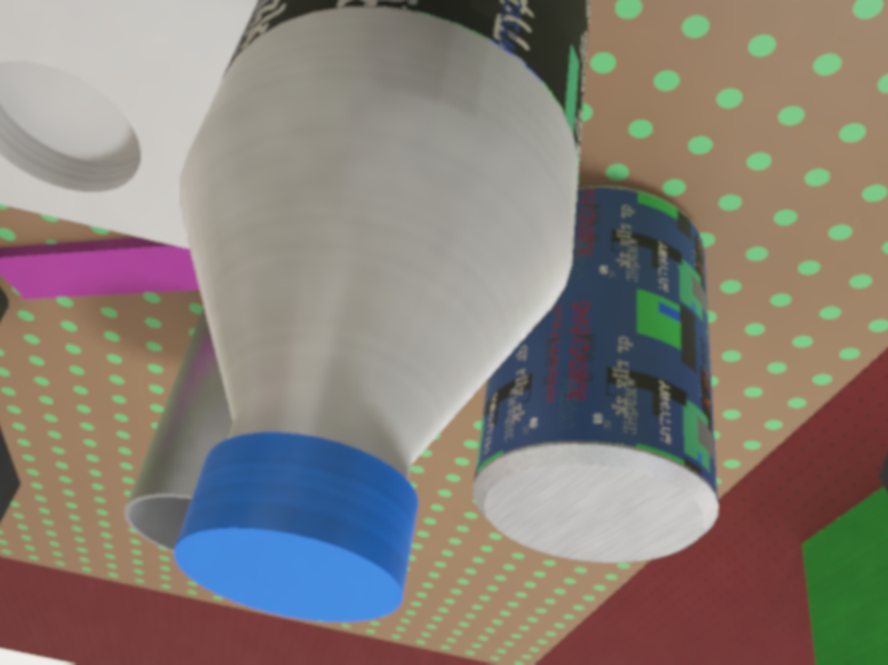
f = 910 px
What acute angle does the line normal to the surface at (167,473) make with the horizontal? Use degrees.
0 deg
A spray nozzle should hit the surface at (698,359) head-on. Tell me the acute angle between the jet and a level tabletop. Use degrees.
0 deg
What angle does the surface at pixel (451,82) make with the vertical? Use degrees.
0 deg
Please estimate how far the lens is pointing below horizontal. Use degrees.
36 deg
